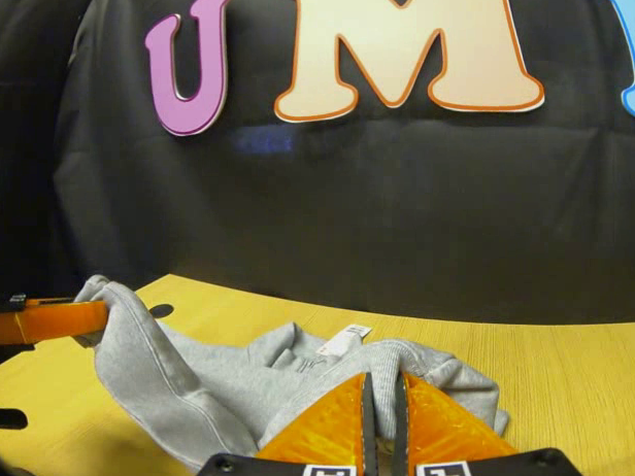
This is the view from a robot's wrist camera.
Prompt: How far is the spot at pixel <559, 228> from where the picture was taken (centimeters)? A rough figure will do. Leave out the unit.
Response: 35

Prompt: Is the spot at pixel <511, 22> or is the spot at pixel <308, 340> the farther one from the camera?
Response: spot at pixel <308, 340>

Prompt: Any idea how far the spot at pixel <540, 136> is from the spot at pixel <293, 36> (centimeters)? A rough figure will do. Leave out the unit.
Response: 39

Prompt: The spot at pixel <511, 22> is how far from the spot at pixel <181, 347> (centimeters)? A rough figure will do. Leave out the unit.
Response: 70

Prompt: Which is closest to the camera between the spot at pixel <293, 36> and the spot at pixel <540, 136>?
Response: spot at pixel <540, 136>

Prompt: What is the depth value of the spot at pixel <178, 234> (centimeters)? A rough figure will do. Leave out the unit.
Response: 68

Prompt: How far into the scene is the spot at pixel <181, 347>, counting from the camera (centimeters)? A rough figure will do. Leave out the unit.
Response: 45

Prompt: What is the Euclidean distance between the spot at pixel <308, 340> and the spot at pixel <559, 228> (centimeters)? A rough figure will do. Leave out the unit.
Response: 40

